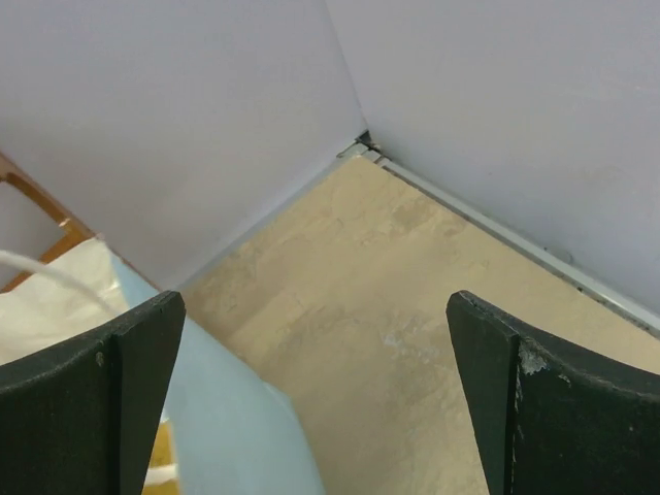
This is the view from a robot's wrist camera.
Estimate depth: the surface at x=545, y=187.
Roughly 41.6 cm
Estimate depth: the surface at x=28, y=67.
Roughly 39.5 cm
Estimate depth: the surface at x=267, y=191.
Roughly 62.2 cm
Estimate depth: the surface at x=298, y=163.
Roughly 63.0 cm
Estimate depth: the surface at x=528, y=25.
Roughly 31.6 cm
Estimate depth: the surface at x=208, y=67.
Roughly 49.1 cm
